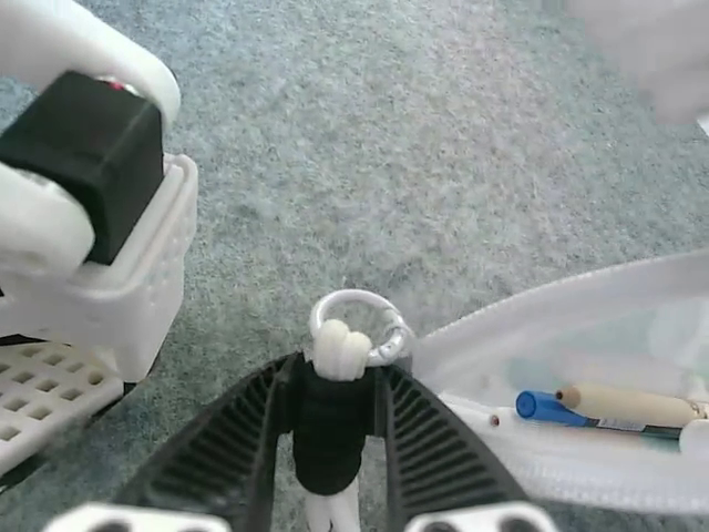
I'm trying to tell which is farther from the camera, pixel [414, 297] or pixel [562, 28].
pixel [562, 28]
From where the camera stands, is pixel [681, 136] or pixel [413, 98] closer?
pixel [413, 98]
For this image, determine the depth of pixel [402, 229]. (in centimeters) Number only.
27.9
